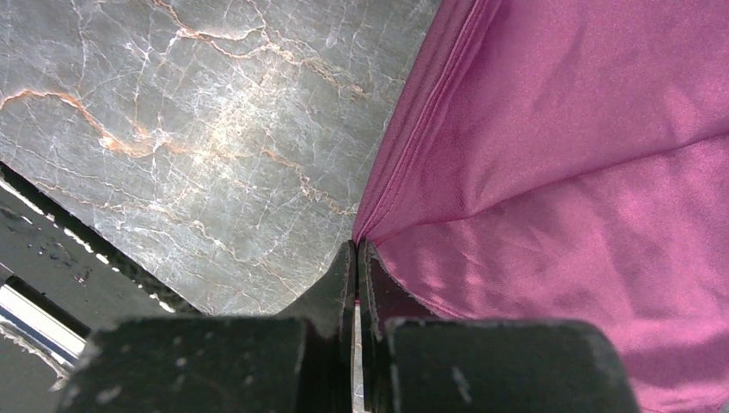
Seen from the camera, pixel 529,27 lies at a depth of 0.160 m.
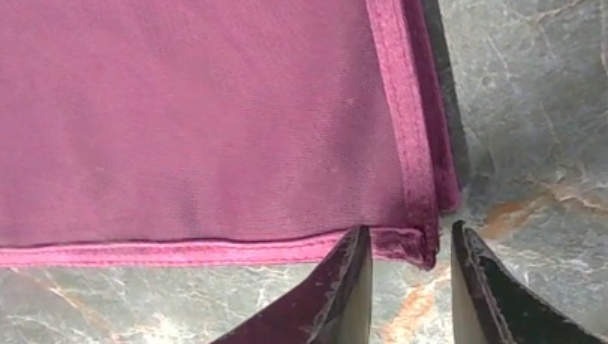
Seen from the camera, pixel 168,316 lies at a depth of 0.220 m.
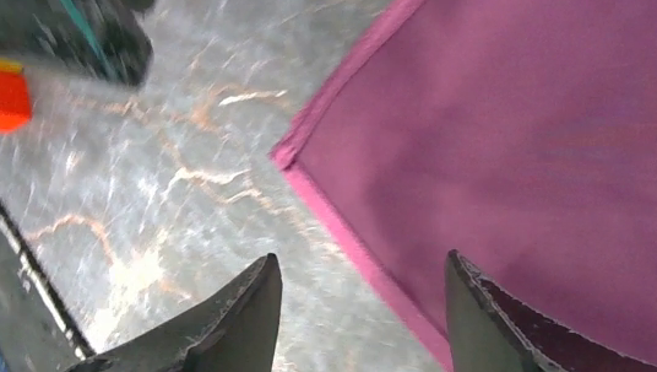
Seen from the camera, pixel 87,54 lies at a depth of 0.131 m.
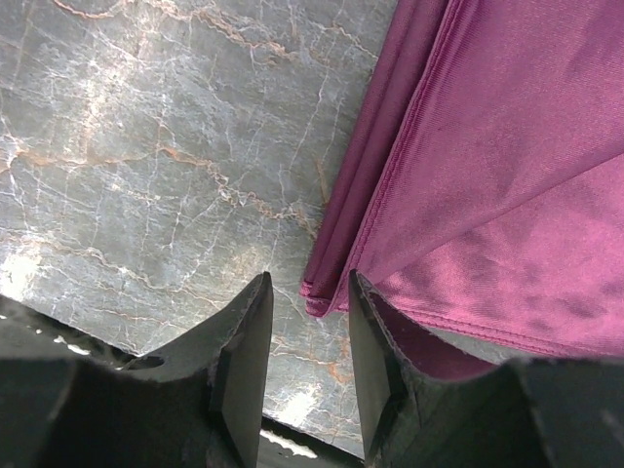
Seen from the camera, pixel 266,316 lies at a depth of 0.126 m.
